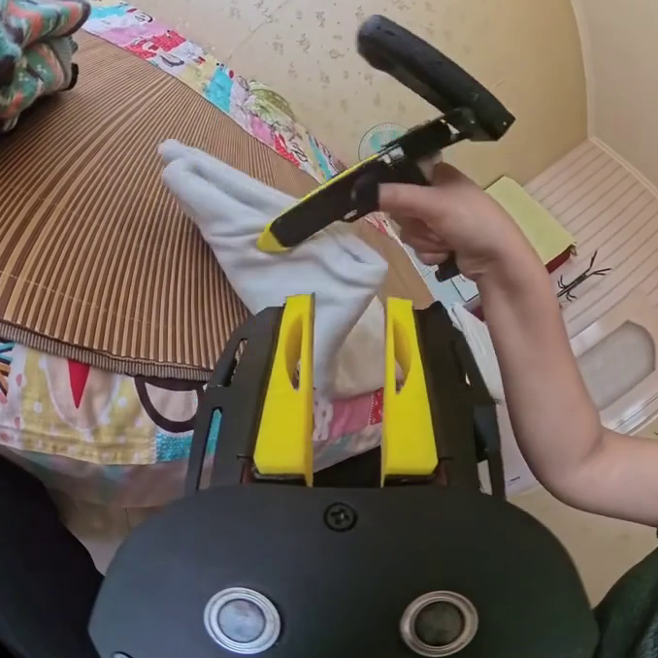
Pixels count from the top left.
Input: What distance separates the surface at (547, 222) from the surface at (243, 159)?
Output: Looks like 270.1cm.
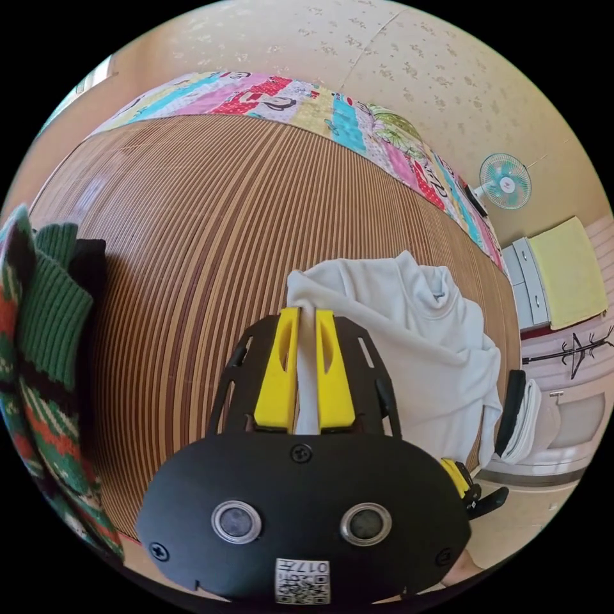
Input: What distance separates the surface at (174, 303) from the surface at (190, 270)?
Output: Looks like 4.3cm.
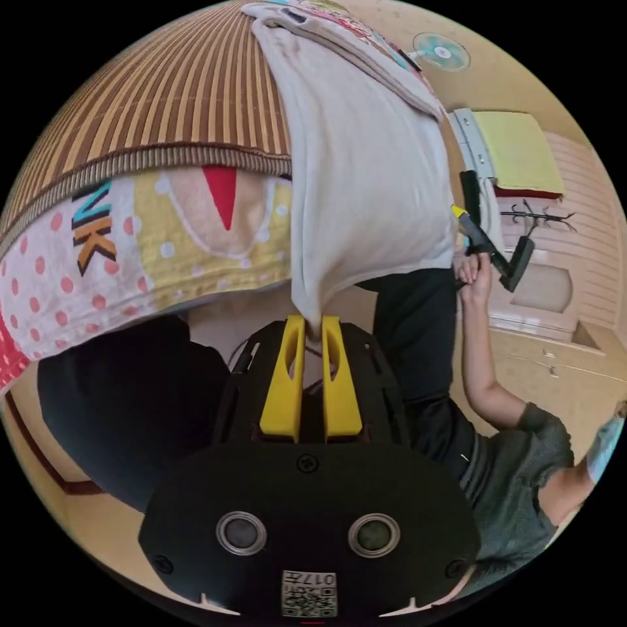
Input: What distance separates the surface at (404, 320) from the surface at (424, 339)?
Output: Looks like 7.0cm.
